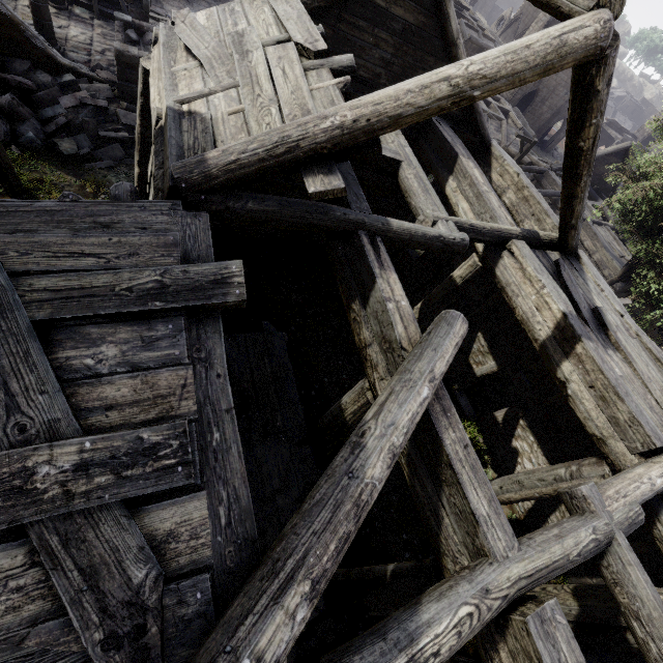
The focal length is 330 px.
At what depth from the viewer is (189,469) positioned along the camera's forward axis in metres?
2.34

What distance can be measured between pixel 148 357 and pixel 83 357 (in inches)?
18.6

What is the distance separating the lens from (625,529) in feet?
12.7

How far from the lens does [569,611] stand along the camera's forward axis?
241 inches

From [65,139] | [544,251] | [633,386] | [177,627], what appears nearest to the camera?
[177,627]

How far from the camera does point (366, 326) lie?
15.1ft

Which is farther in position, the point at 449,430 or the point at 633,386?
the point at 633,386

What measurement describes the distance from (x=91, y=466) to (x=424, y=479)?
10.4 feet

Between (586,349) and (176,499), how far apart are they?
6.62 meters

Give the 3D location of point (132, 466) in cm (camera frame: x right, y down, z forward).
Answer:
(-137, 93, 228)

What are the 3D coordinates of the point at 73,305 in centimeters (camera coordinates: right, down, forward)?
(-217, -22, 278)

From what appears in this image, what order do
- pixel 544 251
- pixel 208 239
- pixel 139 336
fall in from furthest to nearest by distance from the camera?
pixel 544 251
pixel 208 239
pixel 139 336

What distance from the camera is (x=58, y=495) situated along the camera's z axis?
6.88 feet

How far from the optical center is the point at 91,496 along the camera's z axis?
7.00 ft

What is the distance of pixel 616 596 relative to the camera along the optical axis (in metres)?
3.68

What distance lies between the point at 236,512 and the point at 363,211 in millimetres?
4312

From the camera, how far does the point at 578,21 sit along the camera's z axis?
11.9 feet

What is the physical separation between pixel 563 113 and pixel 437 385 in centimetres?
5206

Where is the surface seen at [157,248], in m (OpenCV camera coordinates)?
(-1.74, -0.83, 3.32)

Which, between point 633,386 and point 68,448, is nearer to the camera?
point 68,448

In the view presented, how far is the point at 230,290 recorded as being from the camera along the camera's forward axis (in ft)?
10.3

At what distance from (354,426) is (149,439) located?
3.22 m

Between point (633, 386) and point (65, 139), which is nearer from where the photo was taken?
point (633, 386)
